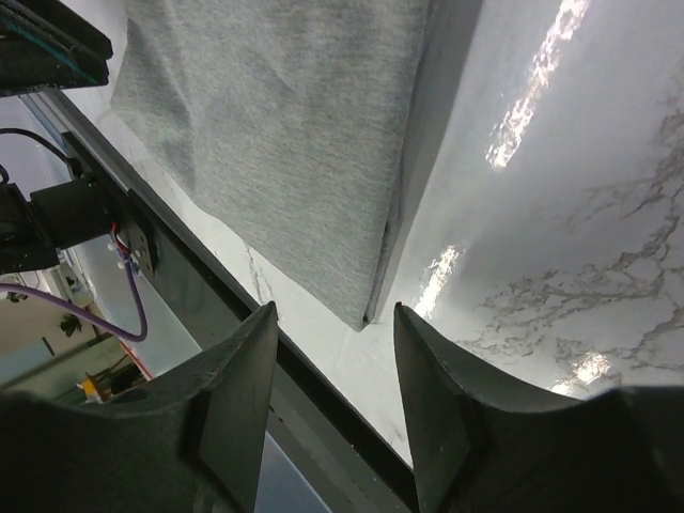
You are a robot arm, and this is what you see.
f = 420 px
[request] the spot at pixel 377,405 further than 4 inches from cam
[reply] yes
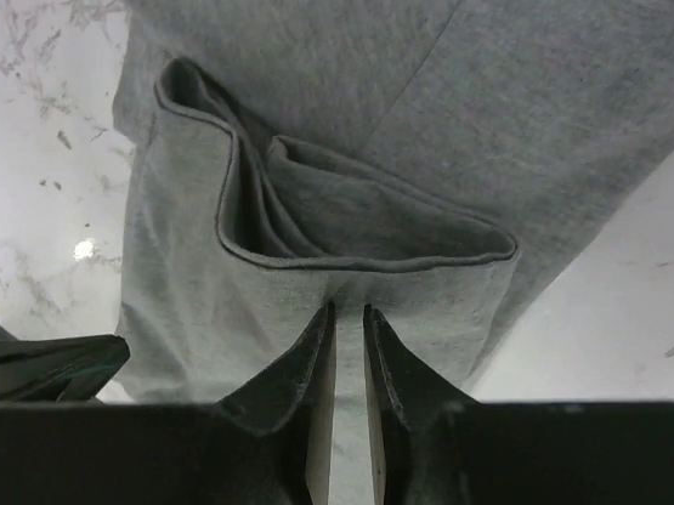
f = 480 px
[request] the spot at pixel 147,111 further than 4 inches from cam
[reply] yes
